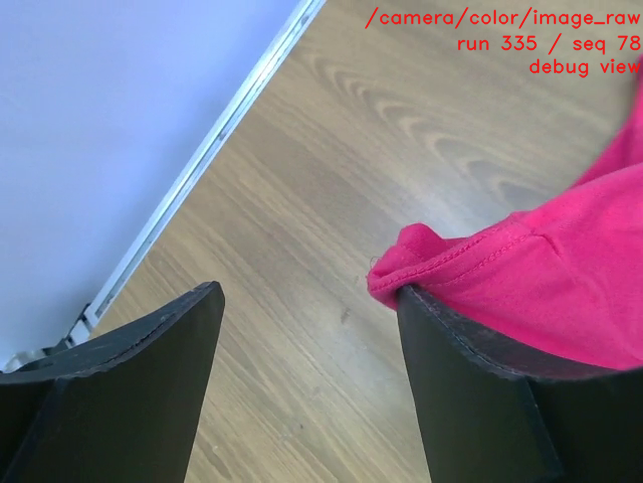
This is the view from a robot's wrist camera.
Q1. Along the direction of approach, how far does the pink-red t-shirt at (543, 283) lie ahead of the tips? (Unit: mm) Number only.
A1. 34

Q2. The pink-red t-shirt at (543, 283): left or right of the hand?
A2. right

